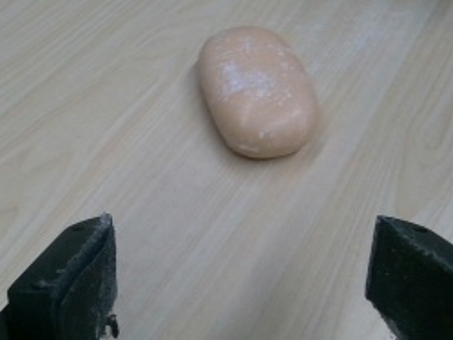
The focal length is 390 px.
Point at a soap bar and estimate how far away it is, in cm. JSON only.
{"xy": [258, 87], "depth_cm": 20.0}
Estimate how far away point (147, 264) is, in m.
0.181
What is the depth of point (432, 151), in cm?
21.3
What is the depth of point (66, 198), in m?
0.200
